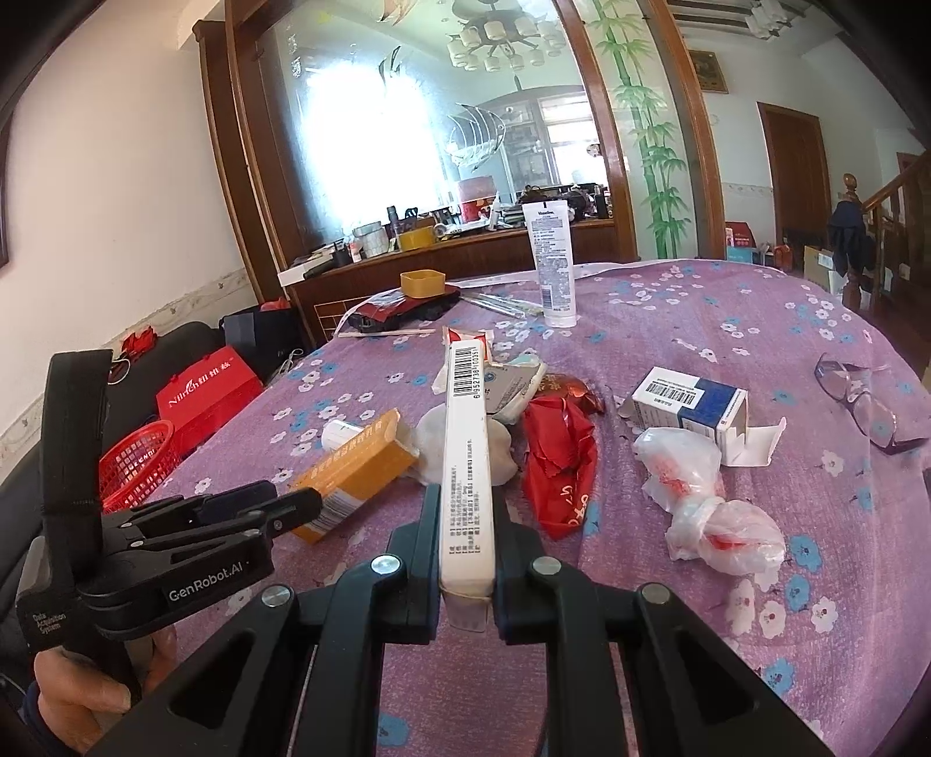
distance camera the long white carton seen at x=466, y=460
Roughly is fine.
The depth is 11 cm.

